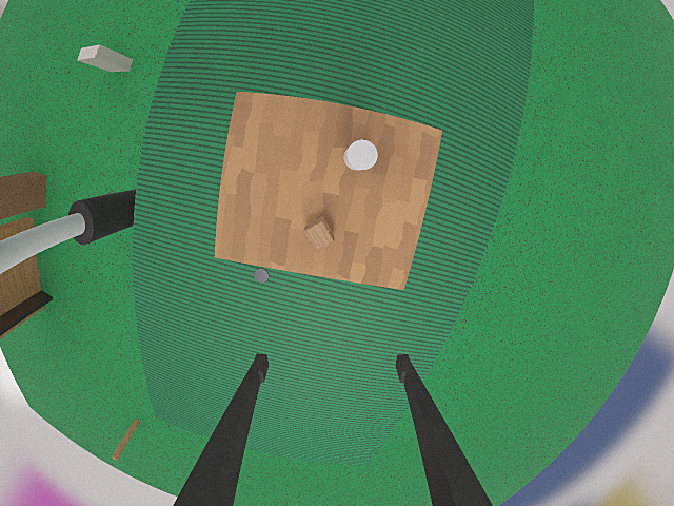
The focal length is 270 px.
what depth is the point at column 387, row 109 at
Give it in centimeters. Leave out the unit.
35.6
which is deeper the block at column 318, row 233 or the coin at column 261, row 275
coin
Give the range difference of the point at column 105, row 62 relative to the point at column 355, row 189. Give it in centimeters. Leave out the unit.
38.5
Out of the point at column 170, row 11 and the point at column 181, row 76, which is closer in?
point at column 181, row 76
Tell me the distance between the cylinder at column 360, row 155 and the block at column 318, row 233. Give it in centimeters. Leave out the unit.
11.9
Estimate how far from the lens the cylinder at column 360, row 155 is. Give it in centimeters. Leave out the unit.
31.2
